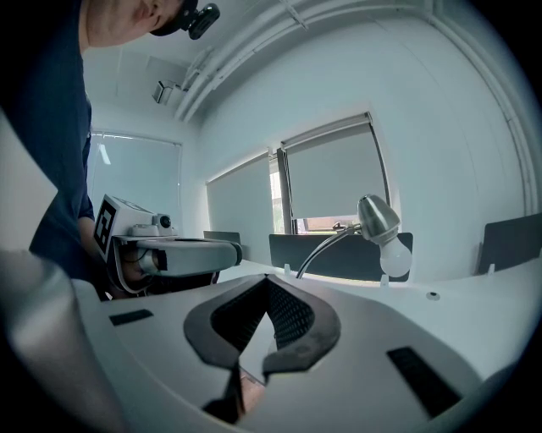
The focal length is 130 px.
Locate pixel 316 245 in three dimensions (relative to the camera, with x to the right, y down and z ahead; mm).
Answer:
(256, 177, 677)

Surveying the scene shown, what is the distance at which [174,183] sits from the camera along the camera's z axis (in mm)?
1561

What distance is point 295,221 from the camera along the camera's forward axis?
43.88 inches

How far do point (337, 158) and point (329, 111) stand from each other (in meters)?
0.333

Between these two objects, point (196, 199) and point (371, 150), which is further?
point (196, 199)

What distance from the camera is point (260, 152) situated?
118.0 centimetres

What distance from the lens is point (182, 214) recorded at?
5.372 ft

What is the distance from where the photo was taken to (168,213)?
149.6 centimetres

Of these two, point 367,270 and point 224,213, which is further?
point 224,213

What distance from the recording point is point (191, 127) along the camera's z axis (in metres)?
1.695

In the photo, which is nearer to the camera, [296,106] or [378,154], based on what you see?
[378,154]

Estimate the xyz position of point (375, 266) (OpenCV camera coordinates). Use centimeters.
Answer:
(50.0, 25.2, 48.1)

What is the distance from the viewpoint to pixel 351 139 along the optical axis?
730 millimetres

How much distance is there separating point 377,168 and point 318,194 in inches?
17.26

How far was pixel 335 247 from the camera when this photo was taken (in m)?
0.610

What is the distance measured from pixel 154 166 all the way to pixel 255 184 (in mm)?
1499

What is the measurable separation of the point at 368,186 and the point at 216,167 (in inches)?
61.98

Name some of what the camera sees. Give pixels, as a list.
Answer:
- window (334, 183)
